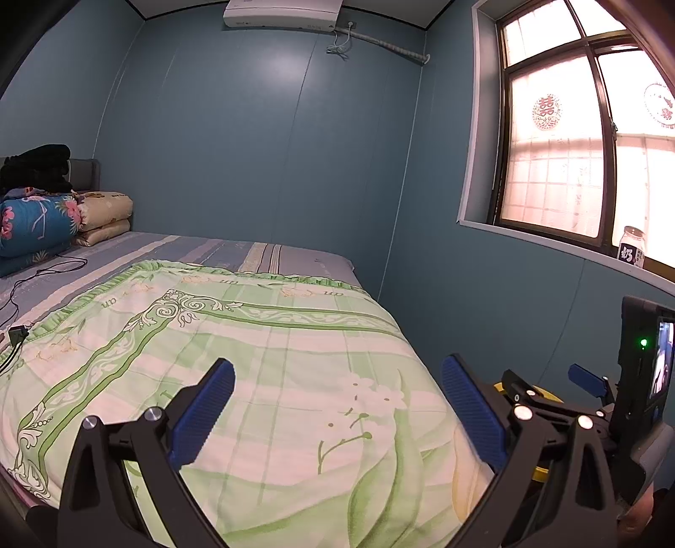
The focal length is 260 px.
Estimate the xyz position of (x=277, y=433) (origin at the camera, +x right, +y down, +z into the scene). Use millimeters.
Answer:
(-82, 203, 309)

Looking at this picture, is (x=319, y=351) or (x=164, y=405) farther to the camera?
(x=319, y=351)

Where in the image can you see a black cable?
[18,336]

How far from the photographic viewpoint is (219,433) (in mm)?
282

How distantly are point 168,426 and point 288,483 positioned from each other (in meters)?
0.251

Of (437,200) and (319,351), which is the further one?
(437,200)

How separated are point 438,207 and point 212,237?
4.968 feet

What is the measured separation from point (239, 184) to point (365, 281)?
1168mm

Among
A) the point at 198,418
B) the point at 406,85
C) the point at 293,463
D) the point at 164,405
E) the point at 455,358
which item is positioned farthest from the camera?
the point at 406,85

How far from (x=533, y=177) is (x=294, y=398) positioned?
1148 mm

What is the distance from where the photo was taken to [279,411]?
1.167 ft

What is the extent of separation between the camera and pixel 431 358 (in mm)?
1138

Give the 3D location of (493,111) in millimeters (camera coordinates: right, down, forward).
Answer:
(782, -879, 897)

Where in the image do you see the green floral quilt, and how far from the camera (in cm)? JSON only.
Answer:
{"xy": [281, 379], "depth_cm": 43.6}

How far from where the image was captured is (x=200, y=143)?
4.852ft

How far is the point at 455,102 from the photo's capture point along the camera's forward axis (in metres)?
1.065

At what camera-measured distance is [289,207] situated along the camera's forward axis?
5.651ft

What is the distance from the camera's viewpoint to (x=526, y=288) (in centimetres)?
63.6

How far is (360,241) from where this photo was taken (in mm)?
1852
